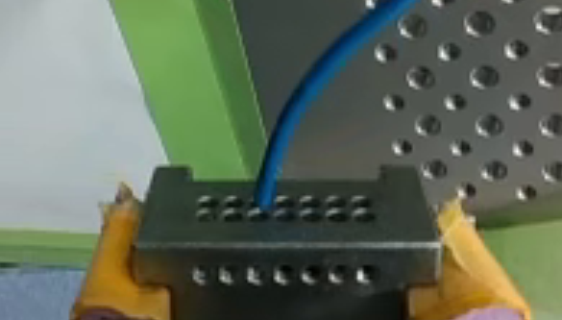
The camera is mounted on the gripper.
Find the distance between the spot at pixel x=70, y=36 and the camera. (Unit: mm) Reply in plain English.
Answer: The spot at pixel x=70, y=36 appears at a camera distance of 311 mm.
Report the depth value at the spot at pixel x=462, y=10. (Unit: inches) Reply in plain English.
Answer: Measured from the camera, the spot at pixel x=462, y=10 is 10.3 in away.
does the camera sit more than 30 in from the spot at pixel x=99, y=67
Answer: no
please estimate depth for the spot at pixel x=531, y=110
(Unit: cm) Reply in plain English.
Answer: The depth of the spot at pixel x=531, y=110 is 28.0 cm.
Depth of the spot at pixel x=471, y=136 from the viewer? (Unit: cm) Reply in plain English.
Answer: The estimated depth of the spot at pixel x=471, y=136 from the camera is 29.4 cm.
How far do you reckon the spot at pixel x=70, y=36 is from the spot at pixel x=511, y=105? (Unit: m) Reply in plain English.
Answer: In the real scene, the spot at pixel x=70, y=36 and the spot at pixel x=511, y=105 are separated by 0.156 m, point to point.
